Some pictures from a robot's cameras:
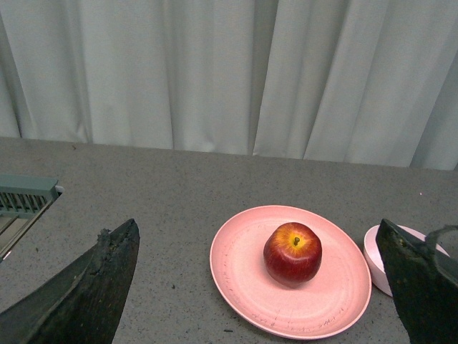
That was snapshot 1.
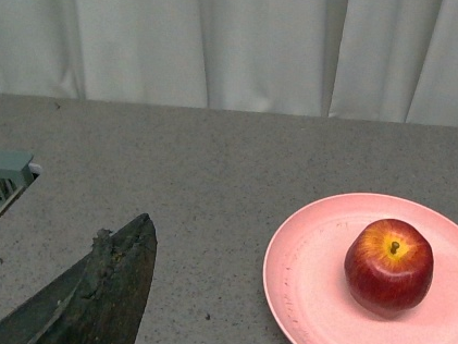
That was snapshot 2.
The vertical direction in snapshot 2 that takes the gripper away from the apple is up.
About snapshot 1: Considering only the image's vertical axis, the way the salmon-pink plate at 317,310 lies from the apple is down.
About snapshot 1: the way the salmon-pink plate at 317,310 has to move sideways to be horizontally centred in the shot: left.
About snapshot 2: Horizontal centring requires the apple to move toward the left.
